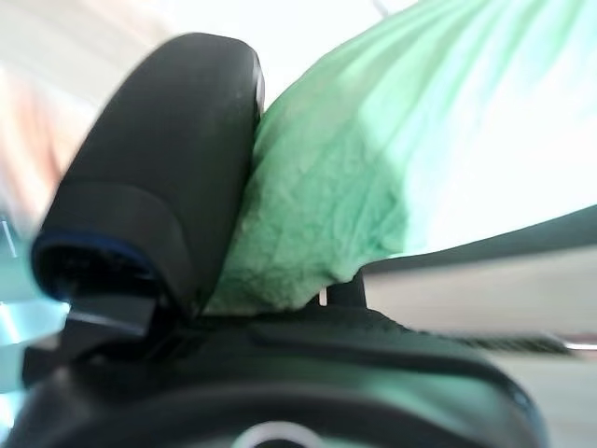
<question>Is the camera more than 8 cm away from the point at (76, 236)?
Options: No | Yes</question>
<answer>No</answer>
